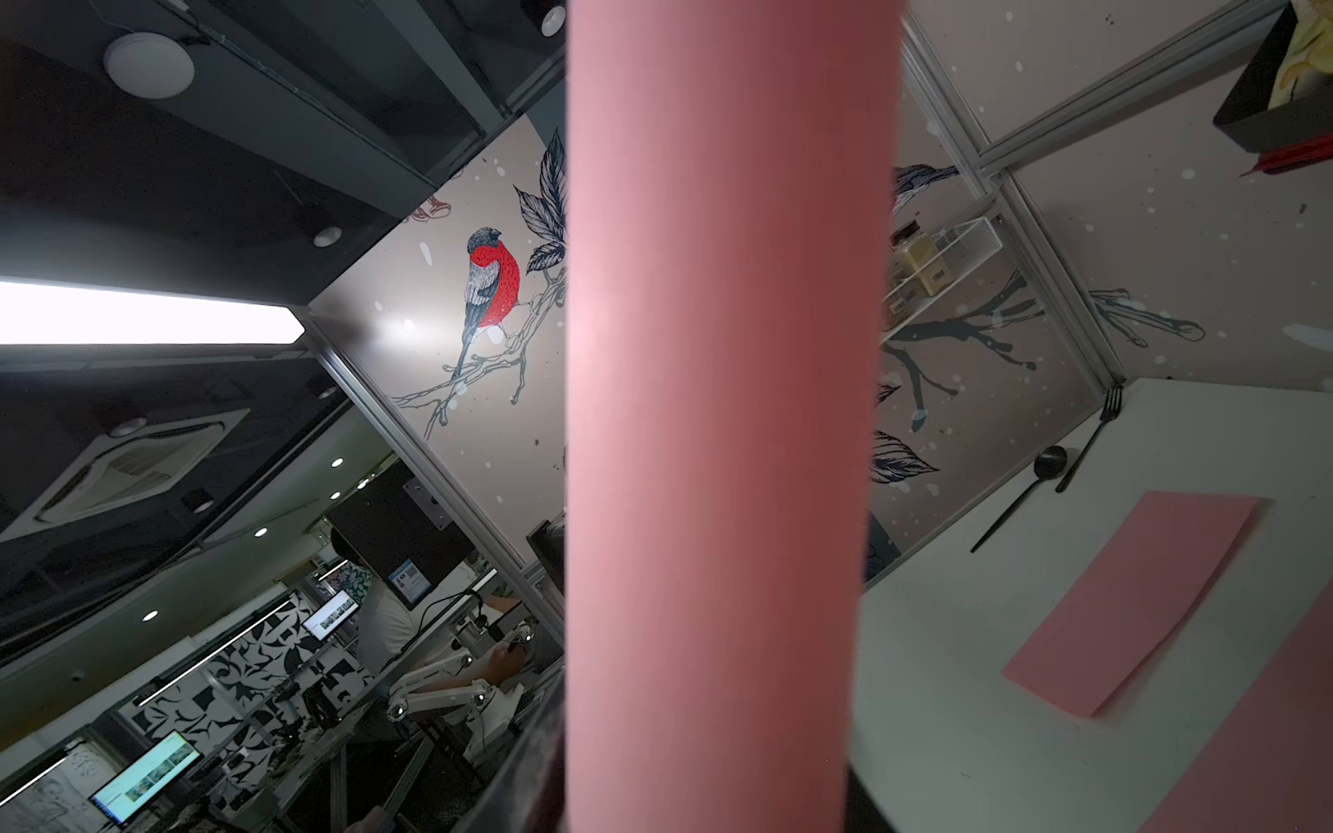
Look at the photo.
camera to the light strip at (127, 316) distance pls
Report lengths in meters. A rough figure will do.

0.49 meters

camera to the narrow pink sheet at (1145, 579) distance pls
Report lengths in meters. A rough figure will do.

0.51 meters

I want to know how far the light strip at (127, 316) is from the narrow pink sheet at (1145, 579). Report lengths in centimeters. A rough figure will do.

112 centimeters

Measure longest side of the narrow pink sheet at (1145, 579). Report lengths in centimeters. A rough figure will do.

30 centimeters

